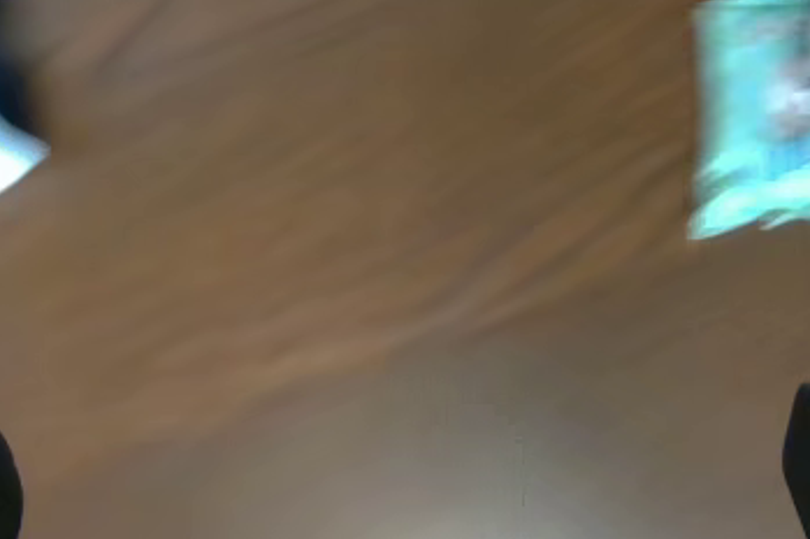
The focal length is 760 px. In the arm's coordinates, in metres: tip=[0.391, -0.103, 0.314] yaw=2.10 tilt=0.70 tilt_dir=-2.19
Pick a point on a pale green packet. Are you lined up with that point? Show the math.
Pale green packet: at (769, 177)
Going straight down, the gripper lands at: (580, 376)
Offset right in the image ≈ 0.094 m
Offset up in the image ≈ 0.094 m
Image right, in the arm's axes = (cos(yaw), sin(yaw)) = (cos(2.10), sin(2.10)) = (-0.505, 0.863)
Image up, in the arm's axes = (-sin(yaw), cos(yaw)) = (-0.863, -0.505)
Move = offset right × image right + offset up × image up = 0.094 × (-0.505, 0.863) + 0.094 × (-0.863, -0.505) = (-0.129, 0.034) m
Goal = tip + move = (0.391, -0.103) + (-0.129, 0.034) = (0.262, -0.069) m
Length of the move = √((-0.129)² + 0.034²) = 0.133 m
Lined up (within 0.02 m)? 0.133 ≥ 0.02, so no
